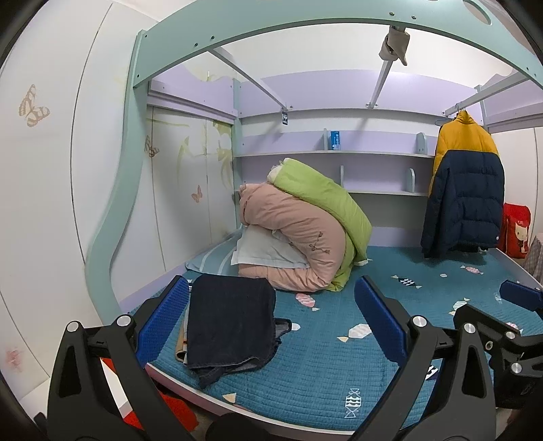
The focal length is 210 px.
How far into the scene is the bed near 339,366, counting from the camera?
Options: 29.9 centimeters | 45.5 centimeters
45.5 centimeters
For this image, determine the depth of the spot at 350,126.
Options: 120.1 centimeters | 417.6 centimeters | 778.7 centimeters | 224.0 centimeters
120.1 centimeters
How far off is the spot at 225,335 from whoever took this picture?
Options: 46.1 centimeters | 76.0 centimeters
46.1 centimeters
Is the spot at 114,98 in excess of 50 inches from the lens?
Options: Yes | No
No
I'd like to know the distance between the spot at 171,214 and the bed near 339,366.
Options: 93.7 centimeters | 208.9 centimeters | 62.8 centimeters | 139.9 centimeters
93.7 centimeters
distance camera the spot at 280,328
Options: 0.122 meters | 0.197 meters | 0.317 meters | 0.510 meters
0.510 meters
